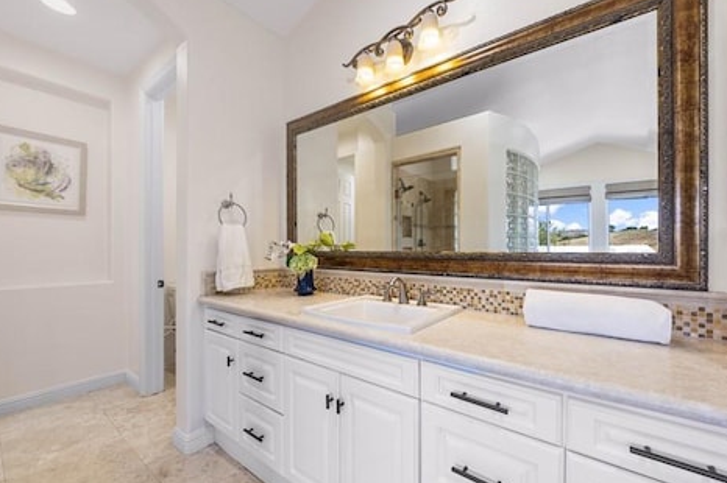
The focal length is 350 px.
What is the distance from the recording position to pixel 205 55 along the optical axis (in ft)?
7.21

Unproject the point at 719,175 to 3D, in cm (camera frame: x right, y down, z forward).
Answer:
(111, -20, 101)

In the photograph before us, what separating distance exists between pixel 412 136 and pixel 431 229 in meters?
0.51

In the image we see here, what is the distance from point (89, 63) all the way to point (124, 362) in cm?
242

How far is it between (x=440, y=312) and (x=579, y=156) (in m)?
0.81

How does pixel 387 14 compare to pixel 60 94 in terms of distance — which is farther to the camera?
pixel 60 94

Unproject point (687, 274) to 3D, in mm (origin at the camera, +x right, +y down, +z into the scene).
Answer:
(1051, 110, 1042)

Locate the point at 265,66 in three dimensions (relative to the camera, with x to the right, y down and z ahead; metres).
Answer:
(-0.64, -1.18, 2.51)

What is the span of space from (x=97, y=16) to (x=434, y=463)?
10.4ft

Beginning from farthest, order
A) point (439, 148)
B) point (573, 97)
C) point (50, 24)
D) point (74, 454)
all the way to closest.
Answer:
point (50, 24), point (74, 454), point (439, 148), point (573, 97)

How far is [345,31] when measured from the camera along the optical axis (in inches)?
87.0

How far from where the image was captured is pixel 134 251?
9.62 feet

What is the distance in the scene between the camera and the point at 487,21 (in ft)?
5.13

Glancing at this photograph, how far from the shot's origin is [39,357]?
2.70 m

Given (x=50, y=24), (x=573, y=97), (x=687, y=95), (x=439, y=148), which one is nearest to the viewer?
(x=687, y=95)

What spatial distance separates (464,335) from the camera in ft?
3.67

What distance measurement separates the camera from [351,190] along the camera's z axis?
7.04 ft

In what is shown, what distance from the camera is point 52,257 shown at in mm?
2829

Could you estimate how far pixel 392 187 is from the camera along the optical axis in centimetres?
194

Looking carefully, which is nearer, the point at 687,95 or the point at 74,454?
the point at 687,95

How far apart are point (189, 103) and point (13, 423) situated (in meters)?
2.41

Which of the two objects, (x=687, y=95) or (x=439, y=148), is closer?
(x=687, y=95)

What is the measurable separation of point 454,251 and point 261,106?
168 cm
